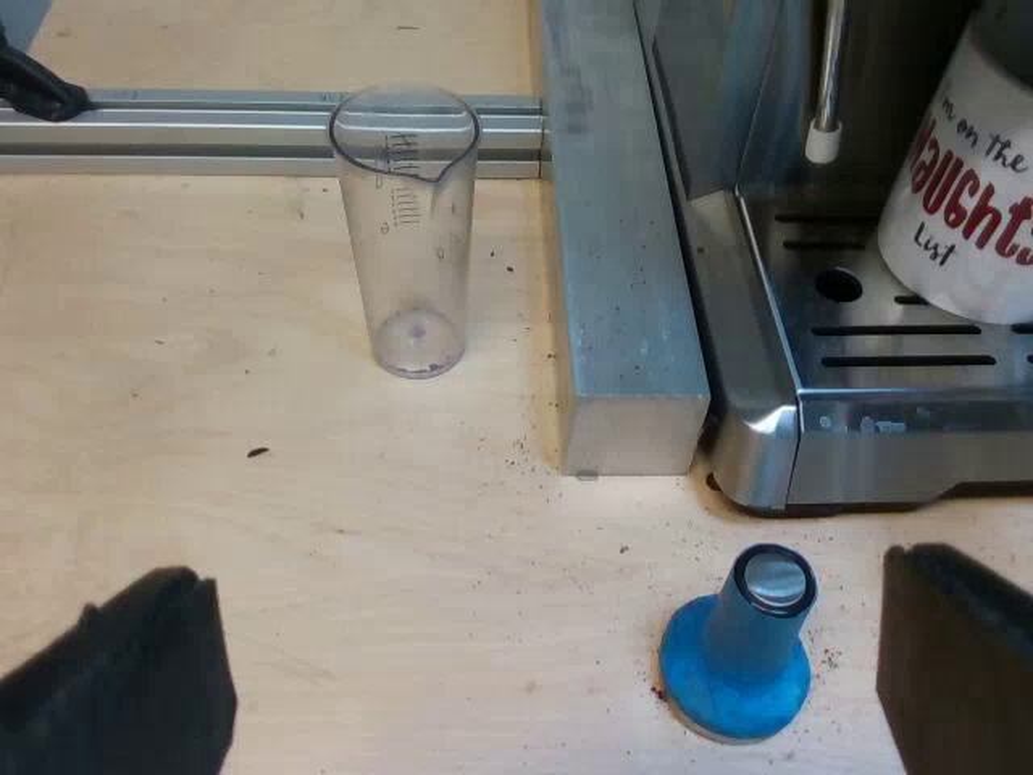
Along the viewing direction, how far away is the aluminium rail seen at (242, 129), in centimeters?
roughly 46.6 cm
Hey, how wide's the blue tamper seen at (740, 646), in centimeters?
roughly 4.6 cm
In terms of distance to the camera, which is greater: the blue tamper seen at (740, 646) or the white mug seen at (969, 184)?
the white mug
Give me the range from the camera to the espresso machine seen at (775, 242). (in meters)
roughly 0.394 m
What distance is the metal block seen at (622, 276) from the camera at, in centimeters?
roughly 38.3 cm
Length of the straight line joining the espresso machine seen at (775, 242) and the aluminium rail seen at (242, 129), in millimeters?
roughly 254 mm
